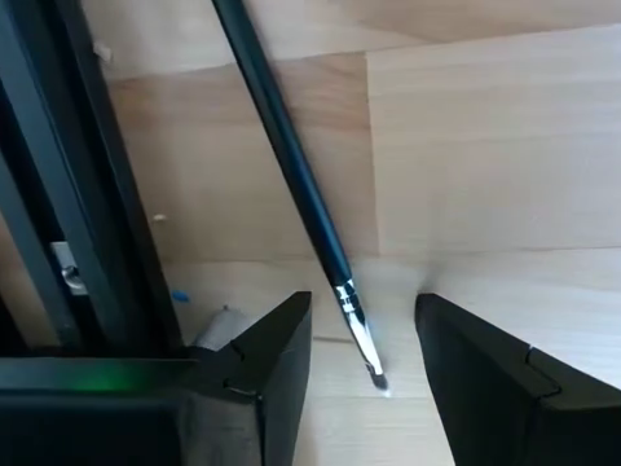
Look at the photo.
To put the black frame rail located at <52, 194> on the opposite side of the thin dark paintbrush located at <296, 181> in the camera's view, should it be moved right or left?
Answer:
right
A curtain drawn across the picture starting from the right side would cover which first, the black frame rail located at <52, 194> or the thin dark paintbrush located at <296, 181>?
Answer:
the thin dark paintbrush
